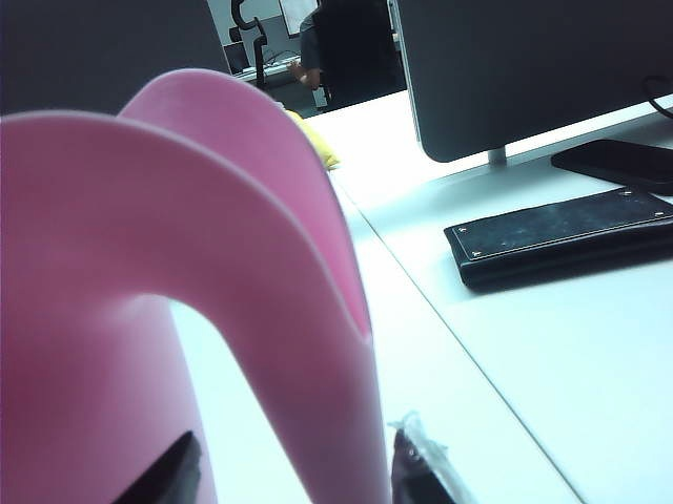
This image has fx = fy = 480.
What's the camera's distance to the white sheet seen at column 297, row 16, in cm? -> Roughly 310.8 centimeters.
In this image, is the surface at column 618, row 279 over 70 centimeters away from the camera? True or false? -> False
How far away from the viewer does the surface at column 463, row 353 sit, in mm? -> Estimated at 319 millimeters.
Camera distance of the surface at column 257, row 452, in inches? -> About 11.3 inches.
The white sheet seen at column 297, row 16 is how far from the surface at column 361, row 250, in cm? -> Looks like 303.5 centimeters.
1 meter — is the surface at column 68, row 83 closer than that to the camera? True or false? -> True
